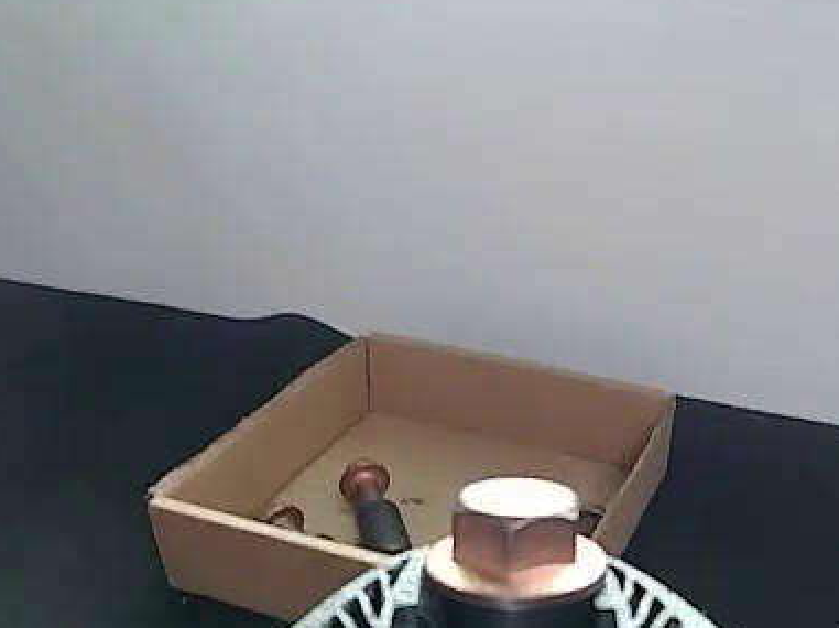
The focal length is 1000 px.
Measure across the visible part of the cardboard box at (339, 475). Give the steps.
True span ~ 22.4 cm
Opposite edges: (149, 514), (672, 408)
Span in pixels = sqrt((672 - 149)**2 + (514 - 408)**2) = 534 px
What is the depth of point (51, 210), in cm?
60.2
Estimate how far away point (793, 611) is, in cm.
39.2
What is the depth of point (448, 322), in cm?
55.5
